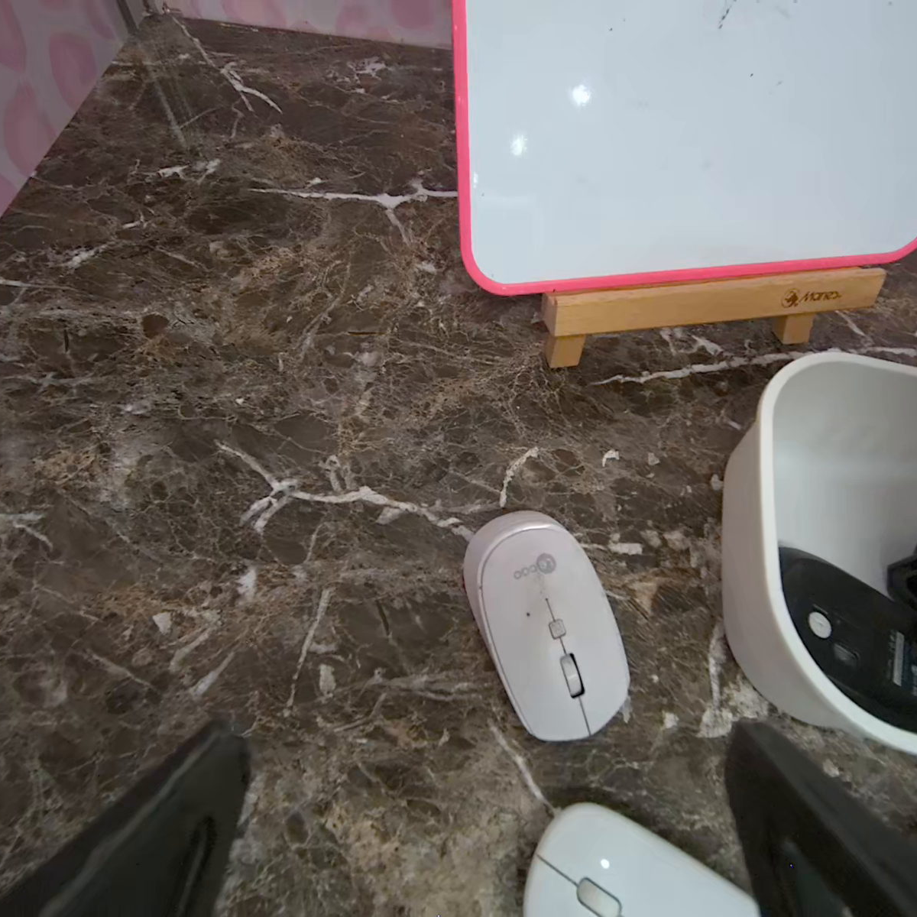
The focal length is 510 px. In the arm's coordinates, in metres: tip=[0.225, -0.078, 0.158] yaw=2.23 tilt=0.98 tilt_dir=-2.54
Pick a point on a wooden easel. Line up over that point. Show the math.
Wooden easel: pixel (785, 297)
Spot straight below the gripper: (460, 758)
Offset right in the image ≈ 0.172 m
Offset up in the image ≈ 0.206 m
Image right, in the arm's axes = (cos(yaw), sin(yaw)) = (cos(2.23), sin(2.23)) = (-0.612, 0.790)
Image up, in the arm's axes = (-sin(yaw), cos(yaw)) = (-0.790, -0.612)
Move = offset right × image right + offset up × image up = 0.172 × (-0.612, 0.790) + 0.206 × (-0.790, -0.612) = (-0.268, 0.010) m
New position = tip + move = (0.225, -0.078) + (-0.268, 0.010) = (-0.043, -0.068) m
Length of the move = √((-0.268)² + 0.010²) = 0.268 m
Lined up before the move (within 0.02 m)? 0.268 ≥ 0.02, so no
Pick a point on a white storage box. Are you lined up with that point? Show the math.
White storage box: pixel (877, 444)
Spot straight below the gripper: (460, 758)
Offset right in the image ≈ 0.226 m
Offset up in the image ≈ 0.140 m
Image right, in the arm's axes = (cos(yaw), sin(yaw)) = (cos(2.23), sin(2.23)) = (-0.612, 0.790)
Image up, in the arm's axes = (-sin(yaw), cos(yaw)) = (-0.790, -0.612)
Move = offset right × image right + offset up × image up = 0.226 × (-0.612, 0.790) + 0.140 × (-0.790, -0.612) = (-0.249, 0.093) m
New position = tip + move = (0.225, -0.078) + (-0.249, 0.093) = (-0.024, 0.015) m
Length of the move = √((-0.249)² + 0.093²) = 0.266 m
Lined up (within 0.02 m)? 0.266 ≥ 0.02, so no
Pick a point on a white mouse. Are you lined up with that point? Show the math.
White mouse: pixel (536, 594)
Spot straight below the gripper: (460, 758)
Offset right in the image ≈ 0.030 m
Offset up in the image ≈ 0.059 m
Image right, in the arm's axes = (cos(yaw), sin(yaw)) = (cos(2.23), sin(2.23)) = (-0.612, 0.790)
Image up, in the arm's axes = (-sin(yaw), cos(yaw)) = (-0.790, -0.612)
Move = offset right × image right + offset up × image up = 0.030 × (-0.612, 0.790) + 0.059 × (-0.790, -0.612) = (-0.065, -0.012) m
New position = tip + move = (0.225, -0.078) + (-0.065, -0.012) = (0.160, -0.090) m
Length of the move = √((-0.065)² + (-0.012)²) = 0.066 m
Lined up (within 0.02 m)? 0.066 ≥ 0.02, so no
